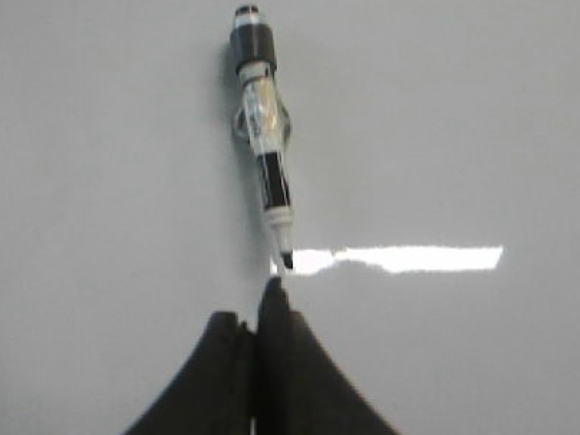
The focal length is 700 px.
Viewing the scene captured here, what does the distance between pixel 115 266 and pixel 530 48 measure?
261mm

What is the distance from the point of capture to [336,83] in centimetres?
39.4

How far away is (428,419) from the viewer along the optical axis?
0.368 m

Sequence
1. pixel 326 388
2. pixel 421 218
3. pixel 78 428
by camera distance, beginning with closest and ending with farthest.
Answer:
pixel 326 388 → pixel 78 428 → pixel 421 218

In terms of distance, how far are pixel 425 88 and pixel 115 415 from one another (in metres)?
0.242

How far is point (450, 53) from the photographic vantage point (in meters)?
0.401

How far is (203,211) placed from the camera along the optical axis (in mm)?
376

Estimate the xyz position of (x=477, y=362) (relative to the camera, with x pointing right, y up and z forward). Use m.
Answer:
(0.097, -0.075, 0.375)

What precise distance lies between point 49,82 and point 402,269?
0.217m

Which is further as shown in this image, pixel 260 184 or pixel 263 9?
pixel 263 9

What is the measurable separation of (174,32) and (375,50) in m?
0.114

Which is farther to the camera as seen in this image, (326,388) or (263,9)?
(263,9)

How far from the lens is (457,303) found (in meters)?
0.379

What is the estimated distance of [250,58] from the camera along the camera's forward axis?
35.7 cm

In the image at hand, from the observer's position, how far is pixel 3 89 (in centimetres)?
37.7

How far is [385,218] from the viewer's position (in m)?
0.384

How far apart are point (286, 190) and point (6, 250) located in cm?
15.0

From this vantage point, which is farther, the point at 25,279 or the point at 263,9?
the point at 263,9

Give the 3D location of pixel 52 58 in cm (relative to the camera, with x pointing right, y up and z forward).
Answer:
(-13.1, 8.8, 38.2)

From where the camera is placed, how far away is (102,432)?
1.162 ft

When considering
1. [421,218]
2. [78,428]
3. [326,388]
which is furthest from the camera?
[421,218]

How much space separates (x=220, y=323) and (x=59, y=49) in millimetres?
309

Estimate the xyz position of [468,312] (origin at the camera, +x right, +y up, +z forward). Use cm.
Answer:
(9.4, -5.0, 37.9)
